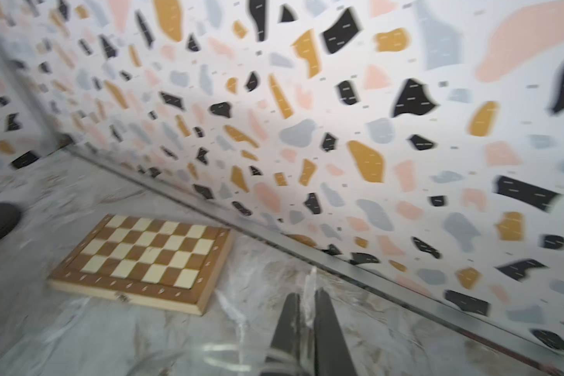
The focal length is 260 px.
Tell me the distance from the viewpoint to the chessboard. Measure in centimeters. 40.0
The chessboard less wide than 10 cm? No
